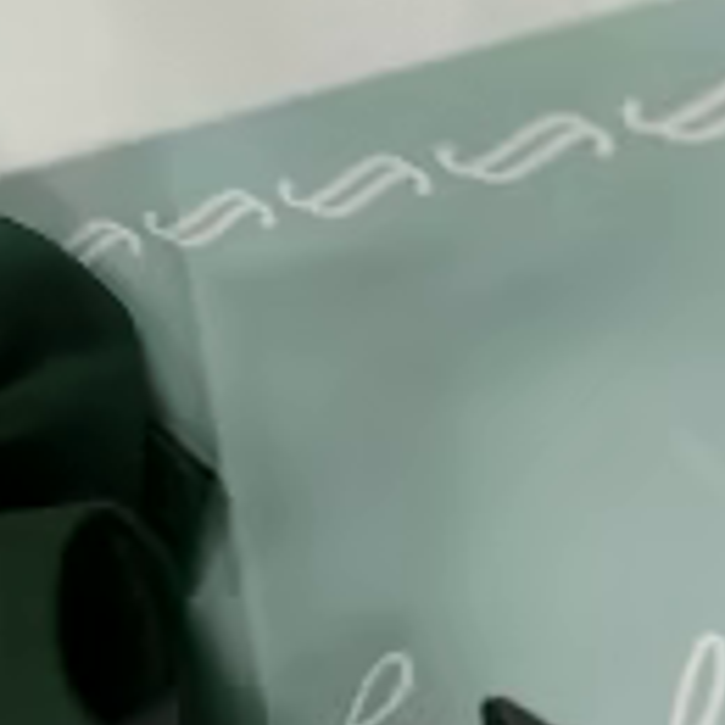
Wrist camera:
- Looking at this photo, is pixel (688, 538) or pixel (164, 181) farther from where the picture was taken? Reply in plain English.
- Pixel (164, 181) is deeper.
- Along the viewing direction, how far away is pixel (225, 471)? Reply in plain English.
- 28.0 centimeters or so.
- distance from camera to pixel (582, 487)? Reply in plain English.
- 23.9 centimeters or so.
- How far off is pixel (460, 147) from whoever took this picture? Reply in plain English.
- Looks like 23.9 centimeters.
- I'd like the distance from the camera to pixel (80, 41). Reply in plain English.
- Somewhere near 27.9 centimeters.
- What's the straight distance from pixel (80, 41) over to pixel (460, 147)? Reply in plain English.
- Close to 9.2 centimeters.
